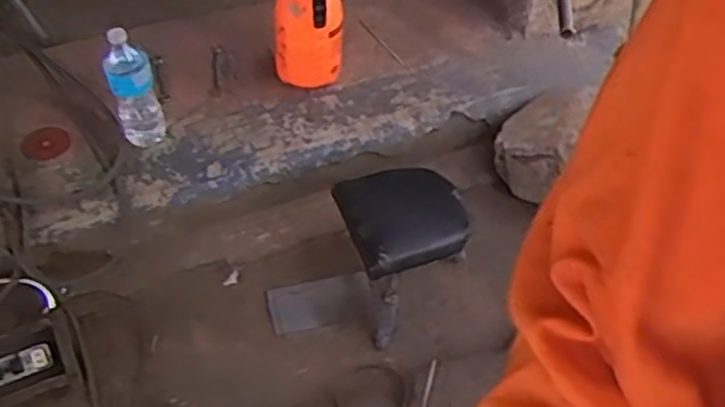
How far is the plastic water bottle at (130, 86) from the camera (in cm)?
137.2
